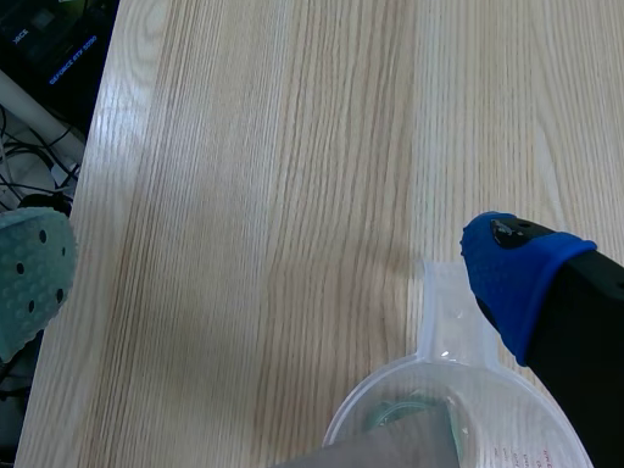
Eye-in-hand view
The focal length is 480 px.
**Question:** So how far away from us is the surface at (484, 250) in this picture? (in cm) Round it. Just the number.
**Answer:** 11

**Question:** How far off is the surface at (323, 20) from whoever took this picture? (in cm) Round it. Just the number.
**Answer:** 32

**Question:** distance from camera to the surface at (9, 160)? (in cm) Round it. Just the number.
**Answer:** 107

